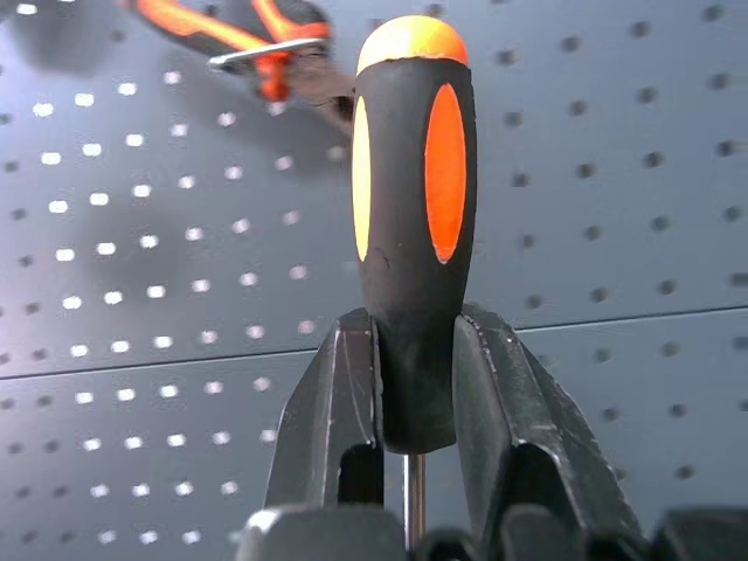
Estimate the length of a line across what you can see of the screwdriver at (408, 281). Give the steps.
Actual size ≈ 2.0 cm
Endpoints: (362, 281), (466, 281)
Apparent size = 466 - 362 = 104 px
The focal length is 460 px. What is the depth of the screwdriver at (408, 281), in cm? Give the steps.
Distance = focal length · actual size / apparent size = 460 · 2.0 / 104 = 8.8 cm
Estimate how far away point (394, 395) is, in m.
0.09
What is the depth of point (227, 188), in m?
0.20
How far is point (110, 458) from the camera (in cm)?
22.4
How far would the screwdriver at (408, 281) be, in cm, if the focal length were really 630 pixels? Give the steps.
Distance = focal length · actual size / apparent size = 630 · 2.0 / 104 = 12.1 cm
